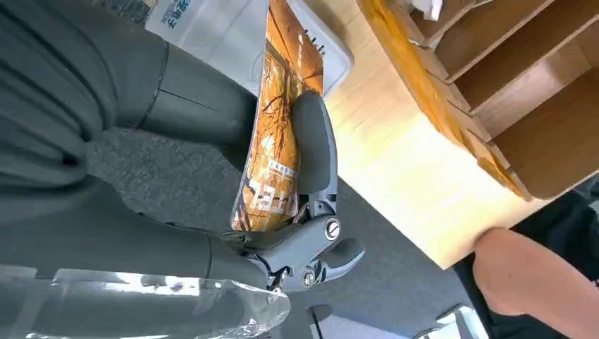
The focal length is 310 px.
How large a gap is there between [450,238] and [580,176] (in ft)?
1.08

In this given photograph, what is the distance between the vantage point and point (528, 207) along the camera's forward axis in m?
0.51

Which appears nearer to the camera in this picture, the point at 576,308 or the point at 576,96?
the point at 576,96

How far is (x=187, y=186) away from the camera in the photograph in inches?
48.16

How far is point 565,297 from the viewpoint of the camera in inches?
16.09

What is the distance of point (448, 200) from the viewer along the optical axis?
429 millimetres

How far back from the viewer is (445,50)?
7.26 inches

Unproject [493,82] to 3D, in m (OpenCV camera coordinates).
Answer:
(0.119, -0.055, 0.186)

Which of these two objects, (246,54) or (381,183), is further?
(381,183)

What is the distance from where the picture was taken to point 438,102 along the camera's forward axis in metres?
0.22

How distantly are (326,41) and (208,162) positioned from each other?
1.05 meters

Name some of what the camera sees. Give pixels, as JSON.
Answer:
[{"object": "card", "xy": [277, 134]}]

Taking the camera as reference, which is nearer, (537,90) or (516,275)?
(537,90)

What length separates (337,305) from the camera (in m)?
2.38

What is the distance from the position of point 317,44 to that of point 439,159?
0.763 ft

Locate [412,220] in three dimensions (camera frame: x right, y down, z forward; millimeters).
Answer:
(159, 70, 434)

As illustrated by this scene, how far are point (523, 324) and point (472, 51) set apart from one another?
1.951 ft

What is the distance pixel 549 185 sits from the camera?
20.4 cm
